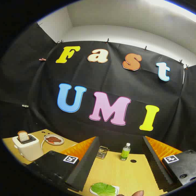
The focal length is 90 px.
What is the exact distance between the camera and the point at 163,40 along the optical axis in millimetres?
927

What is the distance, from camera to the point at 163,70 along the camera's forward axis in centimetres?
76.6

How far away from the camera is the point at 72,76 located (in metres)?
0.96

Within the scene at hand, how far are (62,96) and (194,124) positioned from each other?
140.8 cm

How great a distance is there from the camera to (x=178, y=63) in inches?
28.41

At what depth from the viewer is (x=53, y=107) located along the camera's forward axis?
972mm

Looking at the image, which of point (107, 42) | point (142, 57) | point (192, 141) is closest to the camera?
point (192, 141)

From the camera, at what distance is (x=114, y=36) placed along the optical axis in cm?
105.7

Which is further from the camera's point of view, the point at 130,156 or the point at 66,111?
the point at 66,111

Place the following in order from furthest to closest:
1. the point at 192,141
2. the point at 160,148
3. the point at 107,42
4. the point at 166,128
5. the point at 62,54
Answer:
the point at 62,54 > the point at 107,42 > the point at 166,128 > the point at 192,141 > the point at 160,148

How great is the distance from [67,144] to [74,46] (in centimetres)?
134.6

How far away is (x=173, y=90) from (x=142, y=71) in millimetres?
438

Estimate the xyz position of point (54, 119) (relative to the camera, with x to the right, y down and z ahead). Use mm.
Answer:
(-544, 279, 961)

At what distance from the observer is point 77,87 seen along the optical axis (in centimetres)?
91.8

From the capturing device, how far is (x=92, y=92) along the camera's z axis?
0.89m

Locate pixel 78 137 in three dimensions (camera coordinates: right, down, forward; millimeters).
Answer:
(-241, 479, 873)

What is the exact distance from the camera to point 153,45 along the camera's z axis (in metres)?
0.93

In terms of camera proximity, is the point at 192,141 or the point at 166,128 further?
the point at 166,128

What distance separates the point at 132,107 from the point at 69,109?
2.121 ft

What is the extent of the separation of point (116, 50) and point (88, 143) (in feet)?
3.58

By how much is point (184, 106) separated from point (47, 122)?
1.65 metres

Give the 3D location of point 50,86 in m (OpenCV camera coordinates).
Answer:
(-0.619, -0.163, 1.013)
